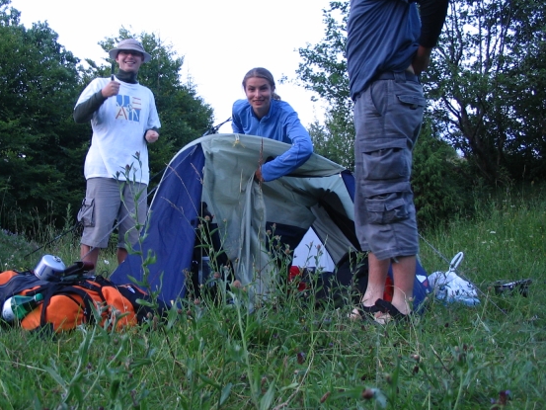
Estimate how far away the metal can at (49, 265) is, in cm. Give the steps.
Edge pixels: (34, 268), (66, 268)
Physical size ≈ 16.2 cm
Apparent size = 66 - 34 = 32 px
Focal length ≈ 550 px
Depth = focal length · physical size / apparent size = 550 · 16.2 / 32 = 278.4 cm
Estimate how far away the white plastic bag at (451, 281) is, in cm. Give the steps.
Edge pixels: (458, 252), (476, 305)
Physical size ≈ 29.7 cm
Apparent size = √((476 - 458)² + (305 - 252)²) = 56 px
Depth = focal length · physical size / apparent size = 550 · 29.7 / 56 = 291.7 cm
